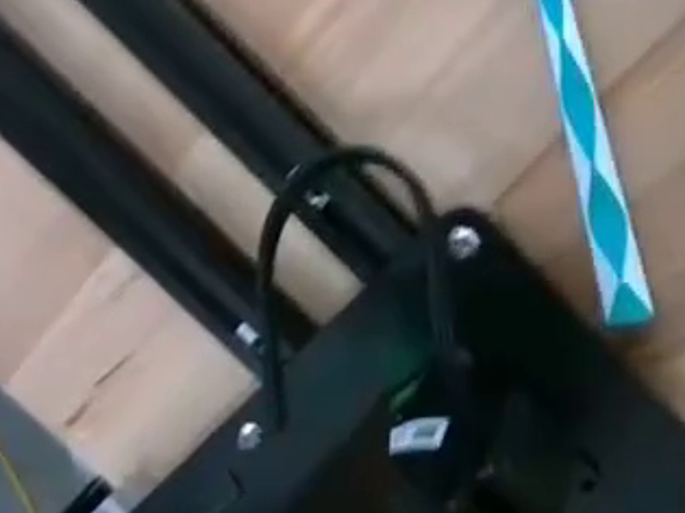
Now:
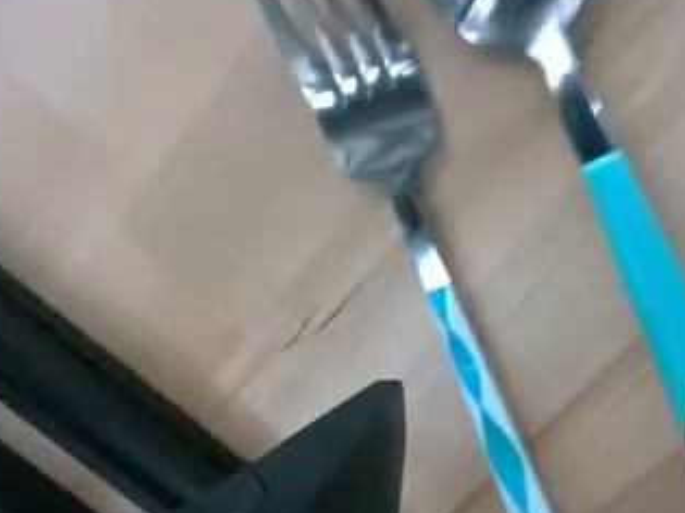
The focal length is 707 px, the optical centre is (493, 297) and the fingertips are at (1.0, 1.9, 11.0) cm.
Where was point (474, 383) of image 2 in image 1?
[557, 10]
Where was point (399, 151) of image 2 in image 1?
out of view
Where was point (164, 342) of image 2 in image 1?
out of view
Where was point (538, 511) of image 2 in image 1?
[604, 162]
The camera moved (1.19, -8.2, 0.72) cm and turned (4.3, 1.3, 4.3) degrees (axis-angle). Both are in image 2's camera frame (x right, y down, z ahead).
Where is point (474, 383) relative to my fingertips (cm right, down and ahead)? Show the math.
In image 1: (557, 10)
Lens distortion: small
With the camera's turn undone = (557, 10) rotated by (-4.3, -1.3, -4.3) degrees = (520, 67)
Disparity in y = 67 - 383 = -316 px
Pixels from centre = 67 - 297 = -230 px
Depth = (focal length * move down - pixels from centre * move ahead) / disparity = (707 * (-8.2) - (-230) * 0.72) / (-316) = (-5797.4 - (-165.6)) / (-316) = -5631.8 / (-316) = 17.8 cm
Right of the camera = (x - centre x) * depth / focal length = (474 - 493) * 17.8 / 707 = -0.5 cm
Down from the camera = (y - centre y) * depth / focal length = (383 - 297) * 17.8 / 707 = 2.2 cm
From the fingertips = (right, down, depth) - fingertips = (-0.5, 2.2, 17.8) - (1.0, 1.9, 11.0) = (-1.5, 0.3, 6.8) cm
Would the fingertips close on that exact spot? no
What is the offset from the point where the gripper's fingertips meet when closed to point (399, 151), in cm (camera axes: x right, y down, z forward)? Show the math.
In image 1: out of view, so can't triangulate
Estimated depth: about 16.8 cm
Right of the camera = (x - centre x) * depth / focal length = (399 - 493) * 16.8 / 707 = -2.2 cm
Down from the camera = (y - centre y) * depth / focal length = (151 - 297) * 16.8 / 707 = -3.5 cm
From the fingertips = (right, down, depth) - fingertips = (-2.2, -3.5, 16.8) - (1.0, 1.9, 11.0) = (-3.2, -5.4, 5.8) cm
Would the fingertips close on that exact spot? no
